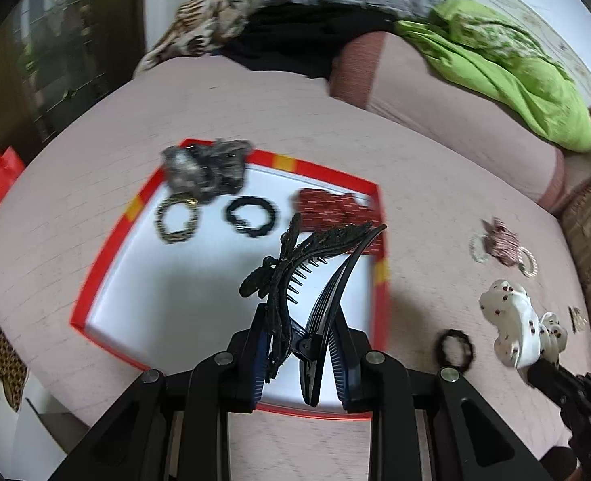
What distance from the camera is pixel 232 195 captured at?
0.27 m

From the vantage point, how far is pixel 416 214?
1.075 feet

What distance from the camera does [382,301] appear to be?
21.1 centimetres

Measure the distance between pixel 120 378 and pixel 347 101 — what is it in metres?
0.67

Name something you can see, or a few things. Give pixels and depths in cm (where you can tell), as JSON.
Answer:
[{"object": "pink bed", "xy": [423, 186], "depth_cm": 37.0}, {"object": "red-rimmed white tray", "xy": [112, 259], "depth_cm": 19.8}, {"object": "red scrunchie", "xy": [334, 209], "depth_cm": 26.2}, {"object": "leopard-print hair tie", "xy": [177, 221]}, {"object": "small black hair tie", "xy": [455, 348]}, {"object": "grey scrunchie", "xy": [205, 168], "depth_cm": 23.8}]

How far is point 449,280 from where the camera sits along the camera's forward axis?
0.27 metres

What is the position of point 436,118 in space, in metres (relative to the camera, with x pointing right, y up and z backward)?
(0.347, 0.305, -0.487)

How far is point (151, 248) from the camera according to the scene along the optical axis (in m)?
0.22

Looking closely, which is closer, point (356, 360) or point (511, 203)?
point (356, 360)

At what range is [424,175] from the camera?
0.39 m

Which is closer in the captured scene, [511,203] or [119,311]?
[119,311]

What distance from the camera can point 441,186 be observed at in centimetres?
38.4

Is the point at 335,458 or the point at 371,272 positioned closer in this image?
the point at 335,458

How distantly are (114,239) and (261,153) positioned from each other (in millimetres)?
199

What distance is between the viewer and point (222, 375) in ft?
0.22

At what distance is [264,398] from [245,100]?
0.49 metres

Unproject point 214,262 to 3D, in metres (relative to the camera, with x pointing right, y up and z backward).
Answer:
(-0.077, -0.021, -0.225)

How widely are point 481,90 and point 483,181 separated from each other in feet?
0.79
